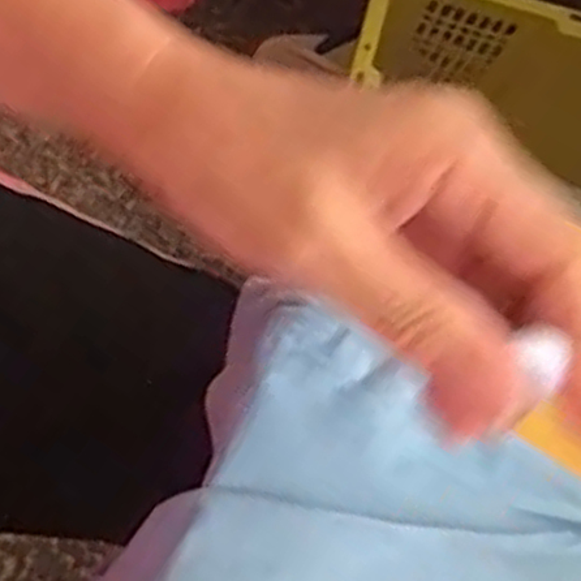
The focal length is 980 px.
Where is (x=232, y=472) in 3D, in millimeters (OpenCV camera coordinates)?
(-20, 60, 329)

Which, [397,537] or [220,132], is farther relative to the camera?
[397,537]

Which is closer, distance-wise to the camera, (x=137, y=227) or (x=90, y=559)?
(x=137, y=227)

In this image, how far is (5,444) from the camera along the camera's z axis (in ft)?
1.641

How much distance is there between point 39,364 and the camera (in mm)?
505

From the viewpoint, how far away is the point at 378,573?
1.067ft

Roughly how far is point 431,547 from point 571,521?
0.049 metres

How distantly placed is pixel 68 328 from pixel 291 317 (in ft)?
0.649

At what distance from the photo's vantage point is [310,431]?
1.108ft

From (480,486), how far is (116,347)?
23.0 cm

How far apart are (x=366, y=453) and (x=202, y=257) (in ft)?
0.625

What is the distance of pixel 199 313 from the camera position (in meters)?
0.504

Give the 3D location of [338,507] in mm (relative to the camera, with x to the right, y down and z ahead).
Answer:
(15, 70, 328)

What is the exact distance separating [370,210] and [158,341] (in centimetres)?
27.8

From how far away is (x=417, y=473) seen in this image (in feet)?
1.111

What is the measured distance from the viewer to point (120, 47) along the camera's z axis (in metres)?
0.276

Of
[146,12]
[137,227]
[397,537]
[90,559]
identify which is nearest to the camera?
[146,12]

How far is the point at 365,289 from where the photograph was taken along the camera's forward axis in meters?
0.248

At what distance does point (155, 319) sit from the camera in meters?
0.506

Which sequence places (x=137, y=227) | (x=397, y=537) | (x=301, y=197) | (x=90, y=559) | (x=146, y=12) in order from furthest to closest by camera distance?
(x=90, y=559) → (x=137, y=227) → (x=397, y=537) → (x=146, y=12) → (x=301, y=197)

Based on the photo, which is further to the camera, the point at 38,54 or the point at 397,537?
the point at 397,537

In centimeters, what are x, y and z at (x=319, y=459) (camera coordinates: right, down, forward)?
(0.9, 5.6, 33.5)

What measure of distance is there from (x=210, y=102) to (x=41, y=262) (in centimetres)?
26.6
